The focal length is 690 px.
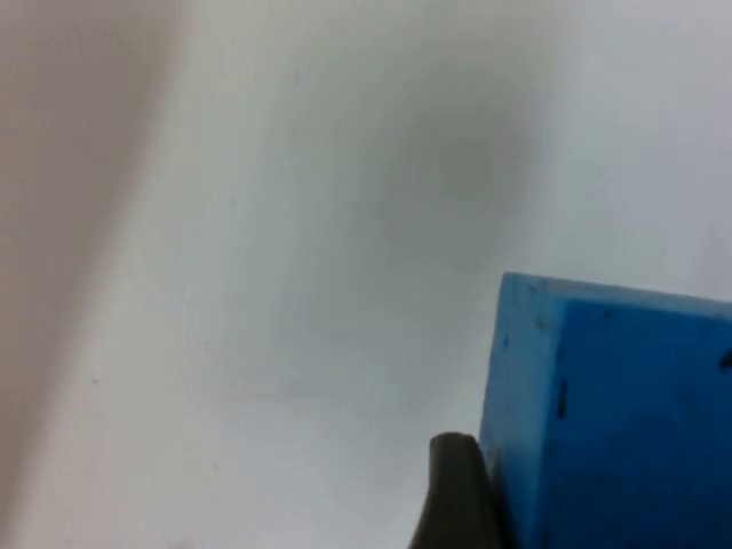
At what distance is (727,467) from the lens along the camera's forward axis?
77mm

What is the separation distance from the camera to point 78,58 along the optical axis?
26.7 centimetres

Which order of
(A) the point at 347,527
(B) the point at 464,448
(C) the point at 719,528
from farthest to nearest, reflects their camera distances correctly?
(A) the point at 347,527, (B) the point at 464,448, (C) the point at 719,528

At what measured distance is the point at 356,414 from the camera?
10.20 inches

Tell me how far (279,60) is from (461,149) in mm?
77

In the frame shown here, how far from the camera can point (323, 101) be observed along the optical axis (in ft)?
0.876

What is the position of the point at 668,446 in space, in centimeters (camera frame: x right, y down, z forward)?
(3.3, 1.7, 7.7)

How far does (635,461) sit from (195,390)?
205 mm

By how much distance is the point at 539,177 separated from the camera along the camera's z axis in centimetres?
26.6

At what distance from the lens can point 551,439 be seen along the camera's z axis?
7.9 centimetres

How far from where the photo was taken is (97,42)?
0.268 m

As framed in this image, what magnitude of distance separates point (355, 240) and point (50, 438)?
133 millimetres

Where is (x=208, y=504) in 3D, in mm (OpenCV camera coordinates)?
(-57, 77, 256)

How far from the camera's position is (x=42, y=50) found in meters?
0.267

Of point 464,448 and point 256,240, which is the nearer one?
point 464,448

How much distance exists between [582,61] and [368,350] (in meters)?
0.137

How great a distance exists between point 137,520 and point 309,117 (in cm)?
16.3

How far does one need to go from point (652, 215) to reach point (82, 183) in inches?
8.45

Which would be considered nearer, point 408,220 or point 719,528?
point 719,528

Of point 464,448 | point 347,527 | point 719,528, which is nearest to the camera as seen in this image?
point 719,528

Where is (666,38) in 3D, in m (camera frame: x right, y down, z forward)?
(0.115, -0.098, 0.269)

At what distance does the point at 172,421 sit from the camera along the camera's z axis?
0.259 meters
